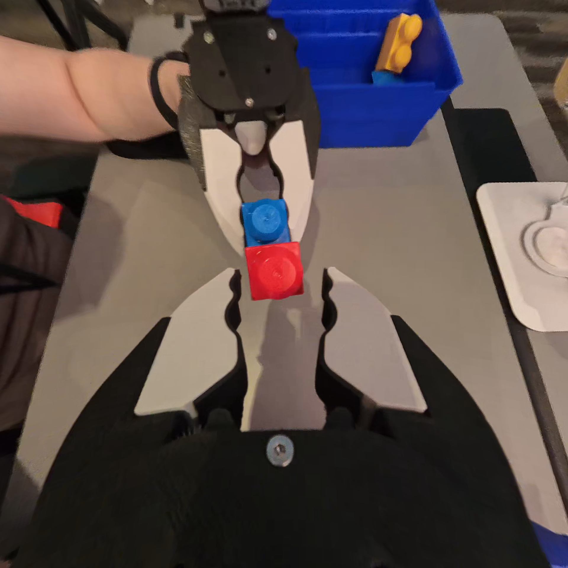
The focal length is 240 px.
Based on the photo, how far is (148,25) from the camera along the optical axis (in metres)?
0.485

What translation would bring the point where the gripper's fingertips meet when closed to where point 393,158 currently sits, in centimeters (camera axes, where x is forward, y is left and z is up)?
(24.1, -17.9, 19.6)

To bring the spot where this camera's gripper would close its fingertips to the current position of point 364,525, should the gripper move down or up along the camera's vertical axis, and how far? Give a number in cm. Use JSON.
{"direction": "down", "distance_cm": 4.8}

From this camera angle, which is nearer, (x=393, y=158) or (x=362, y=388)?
(x=362, y=388)

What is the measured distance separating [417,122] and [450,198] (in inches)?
4.76

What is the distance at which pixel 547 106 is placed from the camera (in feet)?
4.760

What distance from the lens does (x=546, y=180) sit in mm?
376

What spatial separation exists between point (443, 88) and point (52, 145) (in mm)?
1850

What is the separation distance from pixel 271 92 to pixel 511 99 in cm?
53.6

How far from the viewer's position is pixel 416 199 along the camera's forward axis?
363 millimetres

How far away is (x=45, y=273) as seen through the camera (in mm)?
345

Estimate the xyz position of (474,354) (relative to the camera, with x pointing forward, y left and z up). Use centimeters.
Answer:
(29.5, -23.5, -8.7)

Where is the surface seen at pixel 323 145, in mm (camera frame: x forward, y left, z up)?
(385, -63, 224)

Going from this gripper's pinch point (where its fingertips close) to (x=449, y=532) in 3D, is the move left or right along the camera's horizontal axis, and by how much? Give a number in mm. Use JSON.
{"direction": "right", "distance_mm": 29}

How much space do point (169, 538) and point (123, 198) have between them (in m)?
0.424

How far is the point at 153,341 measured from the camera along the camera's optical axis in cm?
8.2

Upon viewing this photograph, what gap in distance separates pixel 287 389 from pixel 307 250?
0.182 m

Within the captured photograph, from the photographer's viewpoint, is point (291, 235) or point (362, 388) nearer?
point (362, 388)

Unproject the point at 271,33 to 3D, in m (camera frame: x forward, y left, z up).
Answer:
(0.156, 0.008, 0.164)

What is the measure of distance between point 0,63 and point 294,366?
466mm

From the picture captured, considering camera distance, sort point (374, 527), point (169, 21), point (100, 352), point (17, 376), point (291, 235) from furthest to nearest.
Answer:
point (169, 21), point (17, 376), point (100, 352), point (291, 235), point (374, 527)

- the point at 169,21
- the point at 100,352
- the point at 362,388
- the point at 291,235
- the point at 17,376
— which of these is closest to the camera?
the point at 362,388

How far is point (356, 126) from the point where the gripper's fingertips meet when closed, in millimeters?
321

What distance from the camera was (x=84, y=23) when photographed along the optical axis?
40.55 inches

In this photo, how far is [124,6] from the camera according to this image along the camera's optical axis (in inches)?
67.50

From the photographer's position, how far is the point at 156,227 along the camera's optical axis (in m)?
0.344

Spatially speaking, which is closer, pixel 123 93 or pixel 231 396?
pixel 231 396
